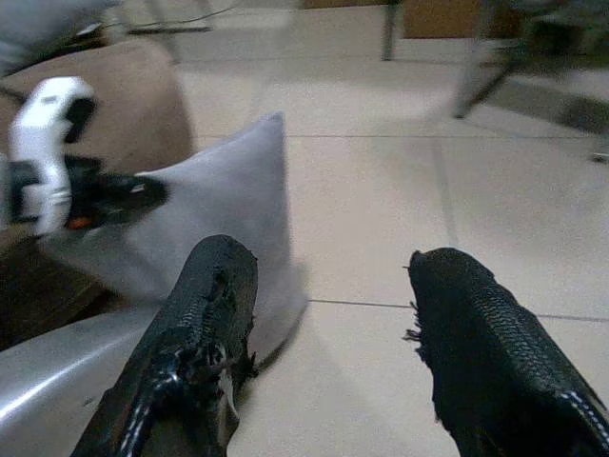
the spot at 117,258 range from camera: 40 cm
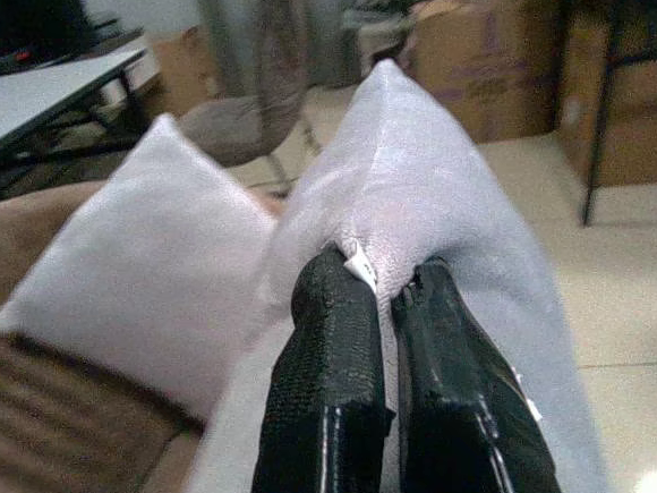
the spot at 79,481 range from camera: 50 cm
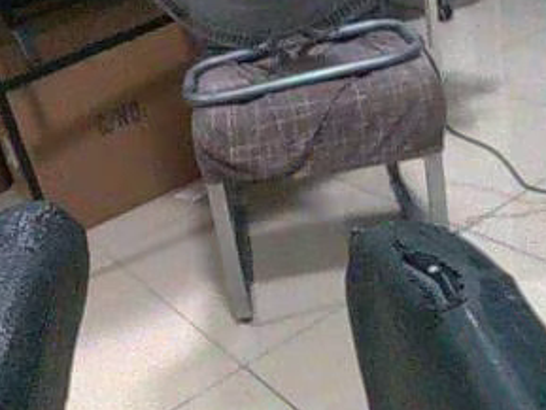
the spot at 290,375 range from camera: 130 cm
